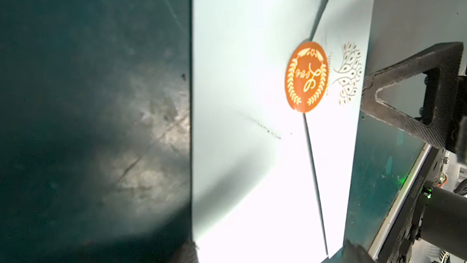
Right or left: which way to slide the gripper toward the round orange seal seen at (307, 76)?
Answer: Right.
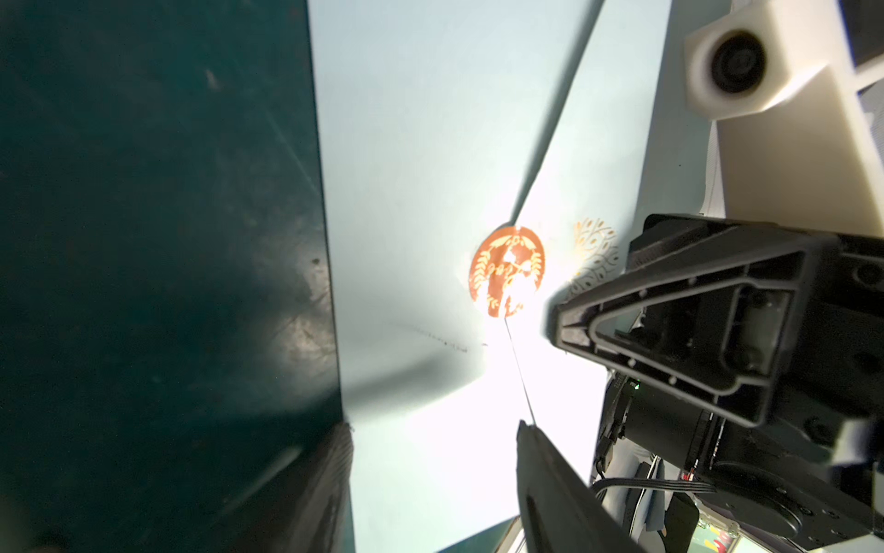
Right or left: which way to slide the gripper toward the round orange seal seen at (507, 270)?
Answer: Right.
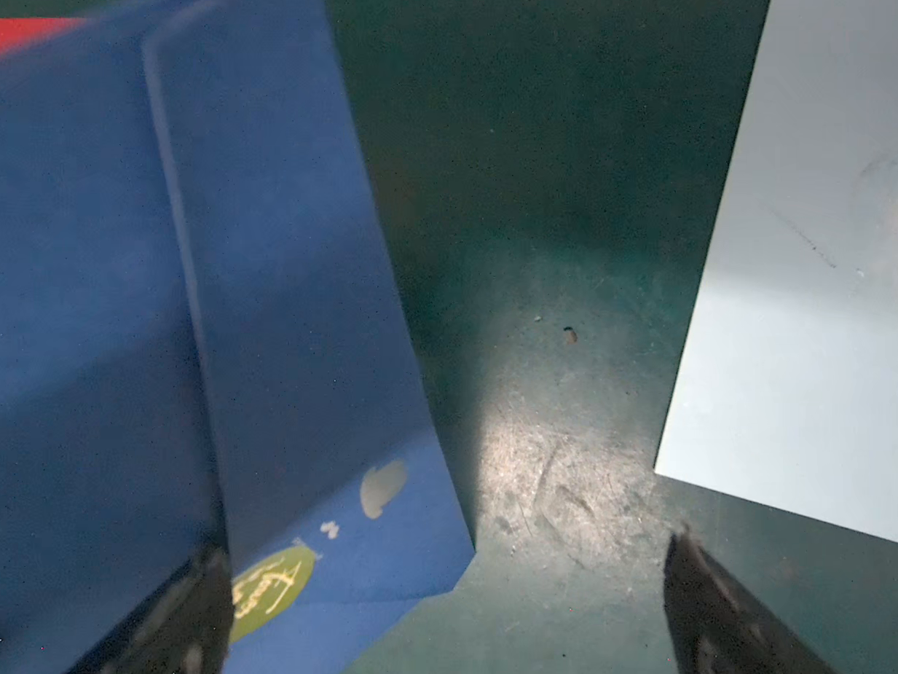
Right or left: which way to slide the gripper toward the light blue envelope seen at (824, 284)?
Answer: Right.
